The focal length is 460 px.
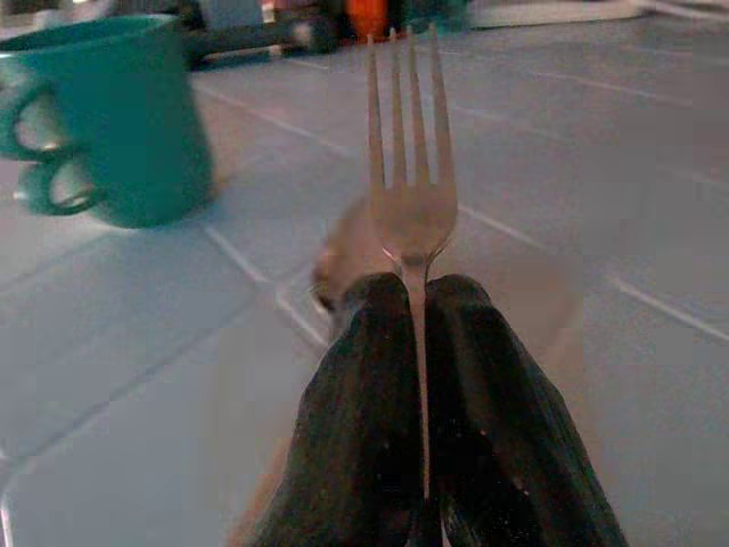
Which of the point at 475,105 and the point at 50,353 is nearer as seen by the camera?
the point at 50,353

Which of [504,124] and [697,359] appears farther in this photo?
[504,124]

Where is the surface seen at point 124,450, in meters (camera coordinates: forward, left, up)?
(0.128, 0.068, -0.052)

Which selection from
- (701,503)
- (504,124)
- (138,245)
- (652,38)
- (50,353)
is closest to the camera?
(701,503)

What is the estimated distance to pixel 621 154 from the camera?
24.1 cm

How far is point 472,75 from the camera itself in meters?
0.371

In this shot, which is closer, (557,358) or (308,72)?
(557,358)

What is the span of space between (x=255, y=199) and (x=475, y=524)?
0.682 ft

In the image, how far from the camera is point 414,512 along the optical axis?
0.207 feet

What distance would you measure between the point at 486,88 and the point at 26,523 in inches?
13.91

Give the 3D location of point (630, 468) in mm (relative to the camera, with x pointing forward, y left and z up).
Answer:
(106, -63, -47)

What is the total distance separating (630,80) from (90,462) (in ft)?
1.296

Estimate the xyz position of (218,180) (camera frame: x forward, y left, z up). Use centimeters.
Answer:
(26.5, 8.5, 5.1)

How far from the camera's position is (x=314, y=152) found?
0.282 metres

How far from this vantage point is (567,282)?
161 millimetres

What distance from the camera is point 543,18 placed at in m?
0.507

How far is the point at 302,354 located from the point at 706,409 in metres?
0.115

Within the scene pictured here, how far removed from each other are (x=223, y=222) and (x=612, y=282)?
0.174 m

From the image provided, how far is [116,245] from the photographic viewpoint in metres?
0.223

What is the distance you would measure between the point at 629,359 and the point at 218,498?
0.120 meters

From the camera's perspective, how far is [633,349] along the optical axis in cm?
13.5

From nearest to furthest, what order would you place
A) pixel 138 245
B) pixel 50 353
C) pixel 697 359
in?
pixel 697 359 → pixel 50 353 → pixel 138 245

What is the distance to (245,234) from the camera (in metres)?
0.217
